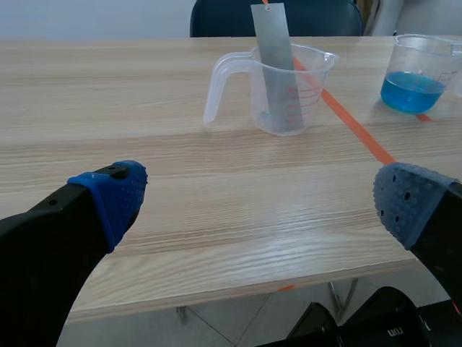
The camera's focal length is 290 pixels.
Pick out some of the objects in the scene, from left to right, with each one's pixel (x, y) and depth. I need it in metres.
- dark blue chair: [208, 18], 0.709 m
- gray metal strip: [270, 20], 0.337 m
- clear plastic measuring cup: [284, 102], 0.310 m
- orange tape strip: [375, 149], 0.341 m
- clear plastic measuring cup: [421, 67], 0.370 m
- orange tape strip: [422, 117], 0.407 m

